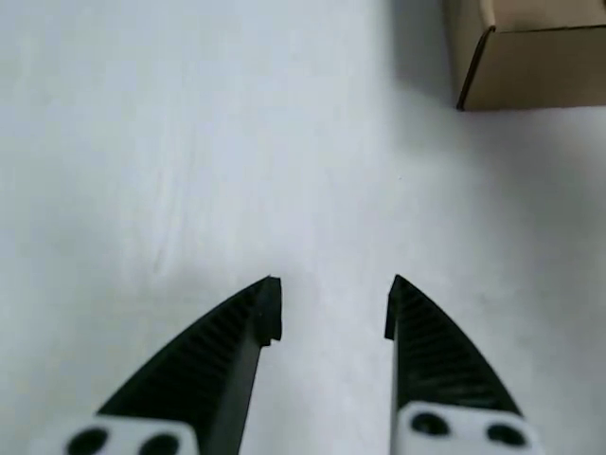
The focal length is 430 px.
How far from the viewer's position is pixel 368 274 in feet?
0.597

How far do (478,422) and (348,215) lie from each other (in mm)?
126

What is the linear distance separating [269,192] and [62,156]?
113 mm

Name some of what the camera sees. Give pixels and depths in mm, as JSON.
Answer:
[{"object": "box", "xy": [530, 66], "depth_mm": 177}, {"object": "bare desk", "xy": [190, 142], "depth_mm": 218}]

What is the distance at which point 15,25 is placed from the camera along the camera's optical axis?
0.268 m

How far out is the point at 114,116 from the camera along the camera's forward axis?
0.230 meters

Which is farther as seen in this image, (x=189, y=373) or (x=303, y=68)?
(x=303, y=68)

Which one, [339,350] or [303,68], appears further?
[303,68]

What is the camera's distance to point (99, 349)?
0.599ft

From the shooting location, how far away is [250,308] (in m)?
0.118

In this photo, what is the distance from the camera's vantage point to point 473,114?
20.6 centimetres

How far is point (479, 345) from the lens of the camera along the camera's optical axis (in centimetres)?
16.7

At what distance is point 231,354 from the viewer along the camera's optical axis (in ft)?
0.323

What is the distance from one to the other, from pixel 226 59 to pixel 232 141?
0.054 metres

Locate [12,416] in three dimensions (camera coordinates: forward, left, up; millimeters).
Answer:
(176, 121, -78)

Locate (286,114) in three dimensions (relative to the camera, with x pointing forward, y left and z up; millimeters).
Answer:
(218, 9, 58)

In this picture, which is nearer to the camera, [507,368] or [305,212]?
[507,368]
